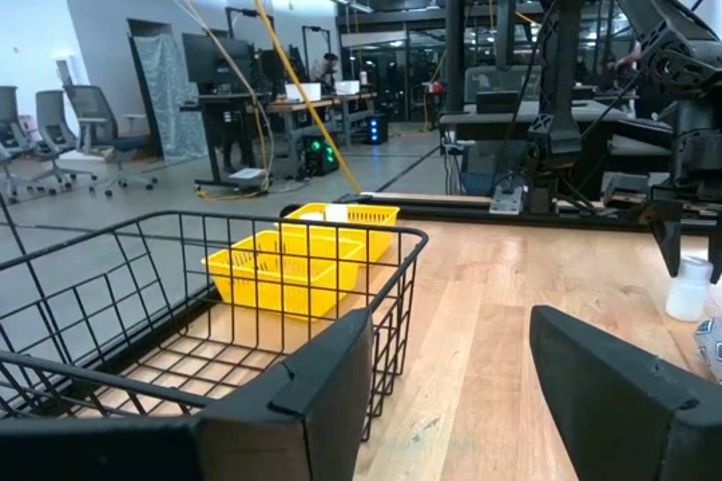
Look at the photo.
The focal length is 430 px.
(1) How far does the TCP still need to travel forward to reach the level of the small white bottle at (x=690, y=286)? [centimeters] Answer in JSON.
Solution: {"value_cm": 30.3}
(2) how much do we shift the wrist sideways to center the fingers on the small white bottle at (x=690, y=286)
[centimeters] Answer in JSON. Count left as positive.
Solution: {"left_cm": -27.3}
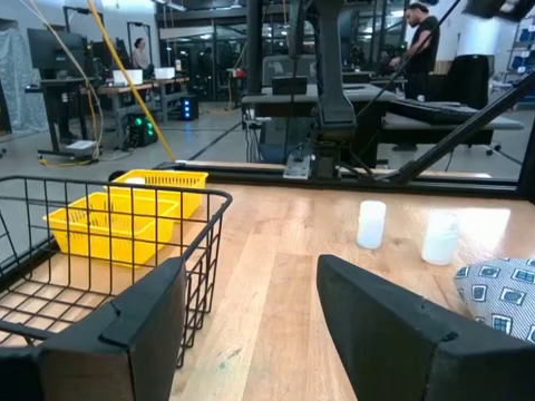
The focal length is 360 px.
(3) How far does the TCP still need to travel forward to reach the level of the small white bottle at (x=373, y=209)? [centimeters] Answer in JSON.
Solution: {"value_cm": 37.1}
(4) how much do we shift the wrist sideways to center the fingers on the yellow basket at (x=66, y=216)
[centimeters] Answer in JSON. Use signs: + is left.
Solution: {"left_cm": 20.7}
